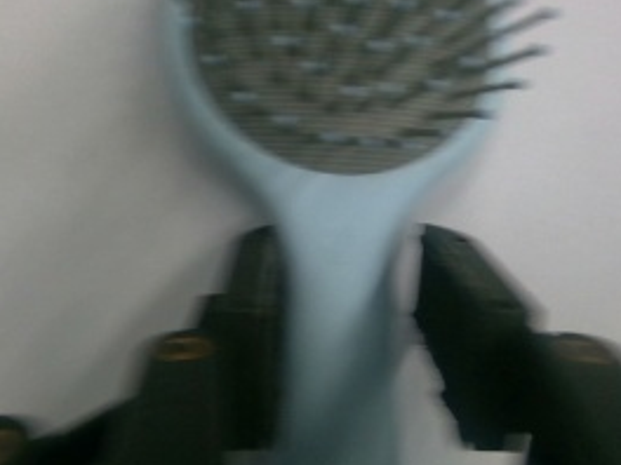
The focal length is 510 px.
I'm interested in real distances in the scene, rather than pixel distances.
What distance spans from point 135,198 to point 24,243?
0.087ft

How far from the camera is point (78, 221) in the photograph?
11.6 centimetres

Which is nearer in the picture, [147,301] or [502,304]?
[502,304]

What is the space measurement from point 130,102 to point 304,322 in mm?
66

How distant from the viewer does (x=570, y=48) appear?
12.8 centimetres

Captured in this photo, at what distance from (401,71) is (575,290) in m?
0.07

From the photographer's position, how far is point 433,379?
0.10 m

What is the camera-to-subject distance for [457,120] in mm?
98

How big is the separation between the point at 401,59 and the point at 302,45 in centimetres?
1.8

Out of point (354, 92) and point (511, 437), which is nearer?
point (511, 437)

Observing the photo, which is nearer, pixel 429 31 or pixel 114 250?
pixel 429 31

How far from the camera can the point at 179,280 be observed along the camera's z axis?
0.12 meters

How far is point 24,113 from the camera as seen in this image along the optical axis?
118 millimetres

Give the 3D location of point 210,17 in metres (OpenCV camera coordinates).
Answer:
(-0.019, -0.041, 0.097)

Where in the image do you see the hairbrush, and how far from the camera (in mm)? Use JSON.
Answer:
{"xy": [349, 59], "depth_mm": 95}

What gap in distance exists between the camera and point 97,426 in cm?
6.3

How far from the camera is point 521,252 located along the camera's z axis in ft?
0.40

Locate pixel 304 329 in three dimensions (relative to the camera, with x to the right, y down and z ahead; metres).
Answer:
(-0.001, 0.018, 0.093)
